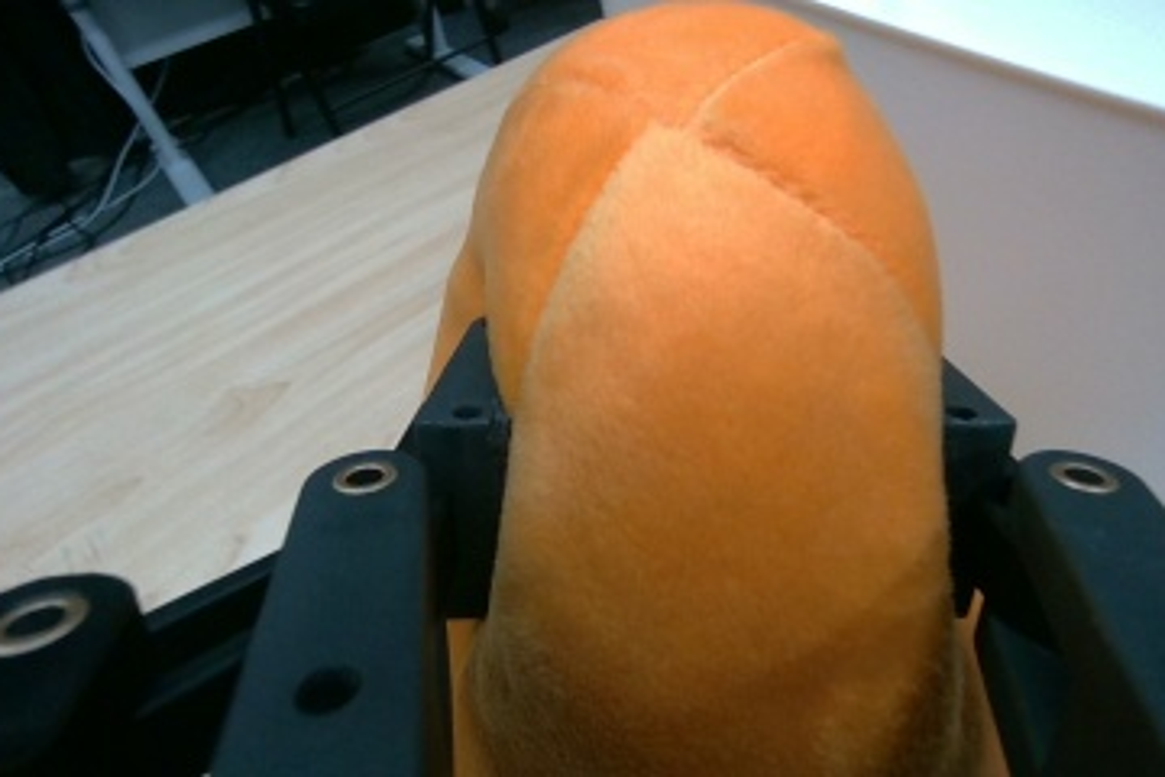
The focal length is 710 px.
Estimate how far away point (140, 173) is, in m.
1.838
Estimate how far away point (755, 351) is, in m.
0.069
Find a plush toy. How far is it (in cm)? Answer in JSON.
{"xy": [713, 636], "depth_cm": 6.9}
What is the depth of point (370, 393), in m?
0.301
